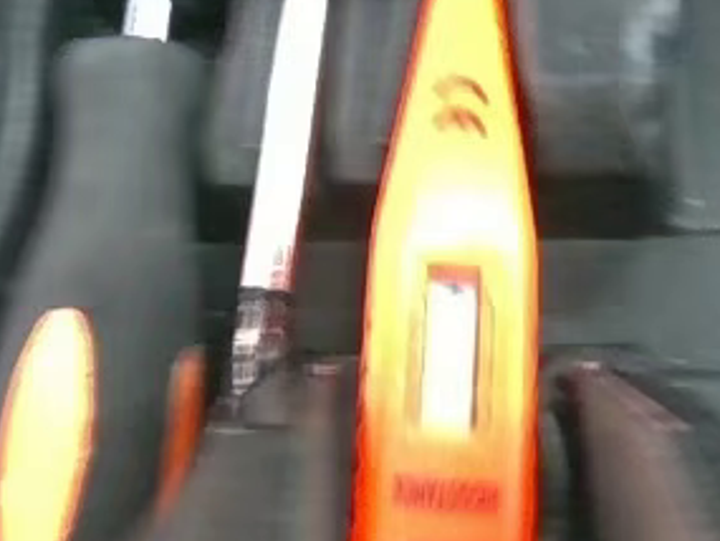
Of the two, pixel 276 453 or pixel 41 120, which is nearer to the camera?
pixel 276 453

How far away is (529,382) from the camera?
0.082 meters

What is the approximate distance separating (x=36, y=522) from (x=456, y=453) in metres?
0.046

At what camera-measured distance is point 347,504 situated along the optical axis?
80mm

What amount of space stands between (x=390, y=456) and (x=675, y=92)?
7.4cm

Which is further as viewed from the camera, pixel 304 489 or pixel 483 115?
pixel 483 115

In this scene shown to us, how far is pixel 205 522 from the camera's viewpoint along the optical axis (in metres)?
0.068

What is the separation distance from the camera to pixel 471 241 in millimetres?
87

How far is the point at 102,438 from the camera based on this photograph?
104 mm

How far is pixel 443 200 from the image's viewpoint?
0.090 m

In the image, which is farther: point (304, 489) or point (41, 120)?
point (41, 120)

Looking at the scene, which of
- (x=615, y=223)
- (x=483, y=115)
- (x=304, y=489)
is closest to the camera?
(x=304, y=489)

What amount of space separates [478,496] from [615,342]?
4.5 cm

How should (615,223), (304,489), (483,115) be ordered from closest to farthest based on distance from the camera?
(304,489) < (483,115) < (615,223)

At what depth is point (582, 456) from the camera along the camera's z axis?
0.087 meters

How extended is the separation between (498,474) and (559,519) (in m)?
0.012

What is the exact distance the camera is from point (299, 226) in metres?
0.121

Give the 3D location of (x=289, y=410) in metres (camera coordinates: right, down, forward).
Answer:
(-0.006, 0.012, 0.081)

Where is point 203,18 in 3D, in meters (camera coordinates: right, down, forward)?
(-0.020, -0.033, 0.134)

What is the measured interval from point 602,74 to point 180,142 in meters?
0.050

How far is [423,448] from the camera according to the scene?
0.080m

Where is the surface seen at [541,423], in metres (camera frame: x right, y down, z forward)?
(0.017, 0.014, 0.092)

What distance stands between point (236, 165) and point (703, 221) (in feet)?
0.187
